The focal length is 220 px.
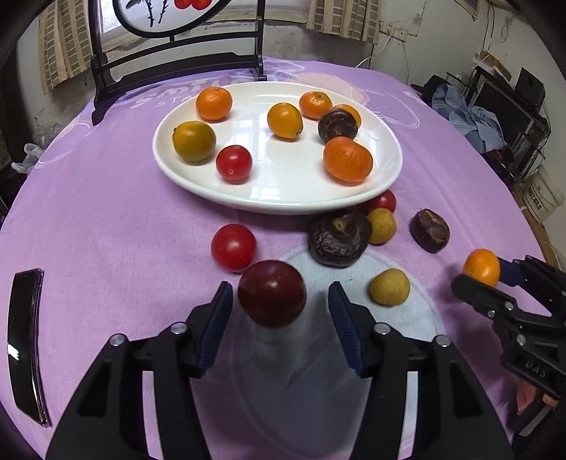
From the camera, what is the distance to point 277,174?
186 mm

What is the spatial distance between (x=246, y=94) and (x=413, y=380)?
36.2 cm

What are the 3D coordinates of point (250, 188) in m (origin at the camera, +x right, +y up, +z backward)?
(-0.024, 0.036, -0.173)

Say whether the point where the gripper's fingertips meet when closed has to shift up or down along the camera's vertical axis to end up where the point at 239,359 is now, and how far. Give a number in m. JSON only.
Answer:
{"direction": "down", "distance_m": 0.039}

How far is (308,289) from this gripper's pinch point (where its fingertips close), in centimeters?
2.1

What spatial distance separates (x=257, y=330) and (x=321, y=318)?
40 millimetres

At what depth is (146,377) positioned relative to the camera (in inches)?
3.69

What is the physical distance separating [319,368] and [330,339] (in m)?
0.020

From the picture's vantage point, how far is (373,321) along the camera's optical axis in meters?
0.081

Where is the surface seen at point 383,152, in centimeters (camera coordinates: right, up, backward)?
(11.1, 8.6, -20.3)

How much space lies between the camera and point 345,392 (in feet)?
0.329

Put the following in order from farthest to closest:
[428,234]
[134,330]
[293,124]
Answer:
1. [293,124]
2. [428,234]
3. [134,330]

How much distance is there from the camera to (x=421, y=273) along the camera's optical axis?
0.149m

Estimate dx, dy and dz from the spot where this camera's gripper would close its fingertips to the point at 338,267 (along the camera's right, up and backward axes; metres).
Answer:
(0.042, 0.011, -0.018)

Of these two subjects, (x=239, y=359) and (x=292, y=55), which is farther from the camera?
(x=292, y=55)

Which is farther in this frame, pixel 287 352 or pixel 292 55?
pixel 292 55

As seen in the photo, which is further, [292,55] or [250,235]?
[292,55]

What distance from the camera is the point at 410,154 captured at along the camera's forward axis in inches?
9.51

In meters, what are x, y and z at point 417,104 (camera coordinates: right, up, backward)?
(0.313, 0.292, -0.358)

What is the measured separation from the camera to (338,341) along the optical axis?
0.120m

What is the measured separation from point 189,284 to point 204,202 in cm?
6.9

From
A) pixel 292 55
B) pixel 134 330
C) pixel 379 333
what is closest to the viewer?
pixel 379 333

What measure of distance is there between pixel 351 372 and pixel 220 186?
0.544 feet

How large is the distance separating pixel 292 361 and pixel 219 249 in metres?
0.080

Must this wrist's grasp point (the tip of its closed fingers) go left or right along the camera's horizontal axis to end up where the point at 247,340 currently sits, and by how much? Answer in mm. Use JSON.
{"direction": "left", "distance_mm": 19}

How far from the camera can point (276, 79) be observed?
35.7 centimetres

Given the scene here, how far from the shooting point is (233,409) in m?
0.092
